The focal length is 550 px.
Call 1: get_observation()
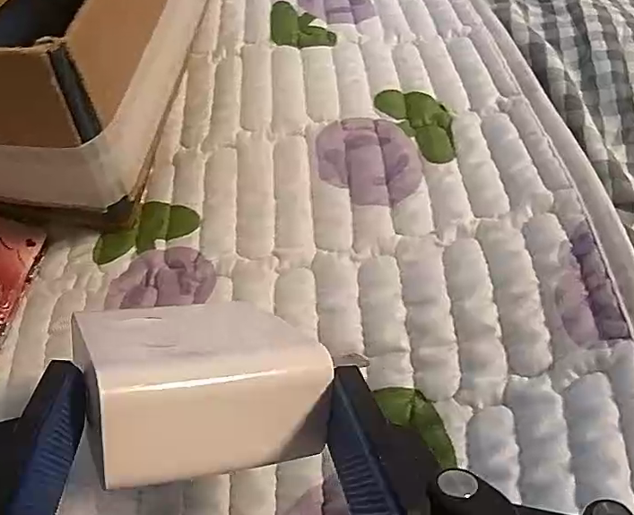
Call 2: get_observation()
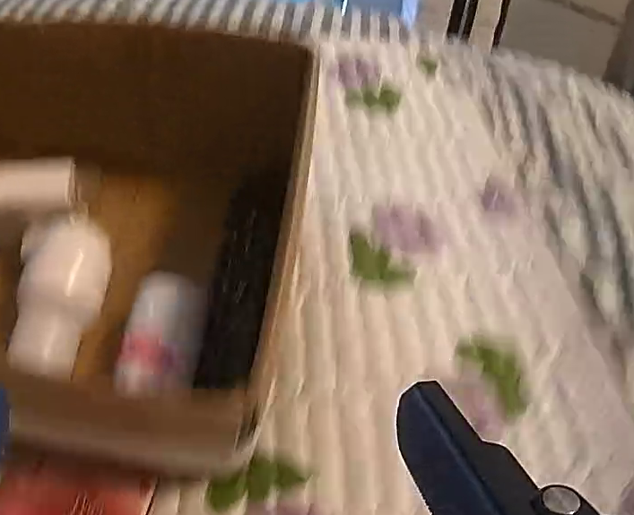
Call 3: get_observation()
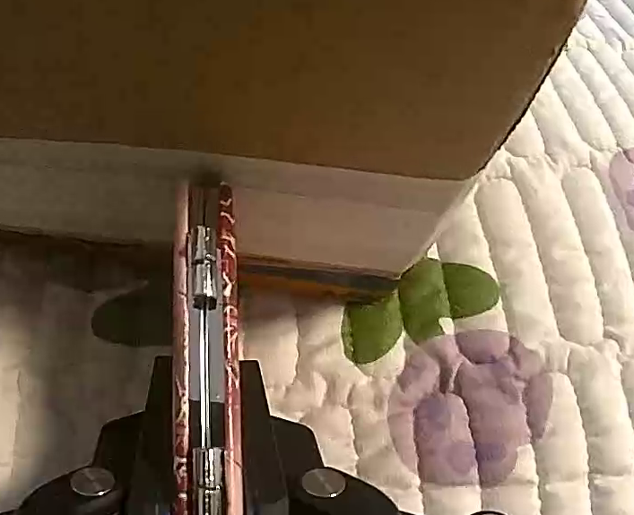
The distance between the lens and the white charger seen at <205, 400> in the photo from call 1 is 0.10 metres.
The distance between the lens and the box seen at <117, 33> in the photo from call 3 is 0.06 metres.
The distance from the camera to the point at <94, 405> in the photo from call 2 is 0.14 metres.
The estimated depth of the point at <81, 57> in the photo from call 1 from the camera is 0.13 metres.
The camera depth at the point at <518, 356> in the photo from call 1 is 0.16 metres.
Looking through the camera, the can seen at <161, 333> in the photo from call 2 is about 0.23 metres away.
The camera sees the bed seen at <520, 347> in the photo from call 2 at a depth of 0.27 metres.
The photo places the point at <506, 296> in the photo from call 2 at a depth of 0.29 metres.
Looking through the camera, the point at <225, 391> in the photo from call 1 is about 0.10 metres away.
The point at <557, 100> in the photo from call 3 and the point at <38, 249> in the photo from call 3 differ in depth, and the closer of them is the point at <38, 249> in the photo from call 3.
